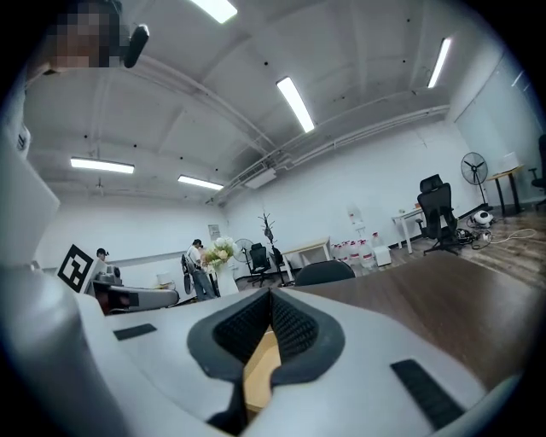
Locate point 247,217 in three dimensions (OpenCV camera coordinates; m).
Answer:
(-0.838, -0.247, 4.292)

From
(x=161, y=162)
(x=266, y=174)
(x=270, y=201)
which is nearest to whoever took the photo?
(x=161, y=162)

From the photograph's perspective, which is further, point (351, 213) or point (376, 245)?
point (351, 213)

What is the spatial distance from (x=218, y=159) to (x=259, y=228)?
228.2 cm

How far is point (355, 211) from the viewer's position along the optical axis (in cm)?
264.2

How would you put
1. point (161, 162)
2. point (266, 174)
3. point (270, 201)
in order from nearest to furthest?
point (161, 162), point (266, 174), point (270, 201)

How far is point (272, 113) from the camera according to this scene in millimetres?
2206

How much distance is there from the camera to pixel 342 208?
2.80 m

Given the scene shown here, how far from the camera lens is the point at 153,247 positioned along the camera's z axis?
8.122 feet

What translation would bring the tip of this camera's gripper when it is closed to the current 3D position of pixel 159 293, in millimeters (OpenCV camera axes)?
(-163, 51, 38)

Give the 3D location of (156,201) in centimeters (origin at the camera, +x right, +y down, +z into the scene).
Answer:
(-316.5, -62.2, 279.8)

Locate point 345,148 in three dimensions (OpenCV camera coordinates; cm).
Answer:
(183.7, -192.2, 271.5)

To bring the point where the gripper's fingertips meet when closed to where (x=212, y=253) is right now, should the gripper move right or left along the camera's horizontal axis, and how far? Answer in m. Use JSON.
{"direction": "left", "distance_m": 0.255}

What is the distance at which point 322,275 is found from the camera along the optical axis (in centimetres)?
79.7

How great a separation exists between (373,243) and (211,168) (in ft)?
13.87

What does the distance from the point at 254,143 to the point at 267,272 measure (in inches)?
134.33

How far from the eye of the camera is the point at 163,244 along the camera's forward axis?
8.902ft

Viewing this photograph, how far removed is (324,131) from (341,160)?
872mm

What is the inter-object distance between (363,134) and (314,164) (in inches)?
55.38

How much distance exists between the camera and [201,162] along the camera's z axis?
9.035ft

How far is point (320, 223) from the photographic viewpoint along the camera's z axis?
10.121 ft

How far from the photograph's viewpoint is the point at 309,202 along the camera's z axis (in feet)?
10.62

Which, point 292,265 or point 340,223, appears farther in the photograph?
point 292,265

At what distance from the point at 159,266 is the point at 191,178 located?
7.449 ft

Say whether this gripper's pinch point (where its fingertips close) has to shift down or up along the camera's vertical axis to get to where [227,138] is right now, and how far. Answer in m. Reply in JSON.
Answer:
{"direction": "up", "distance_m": 1.908}

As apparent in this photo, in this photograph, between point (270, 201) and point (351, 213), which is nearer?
point (351, 213)

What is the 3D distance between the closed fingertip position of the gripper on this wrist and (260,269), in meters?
3.35
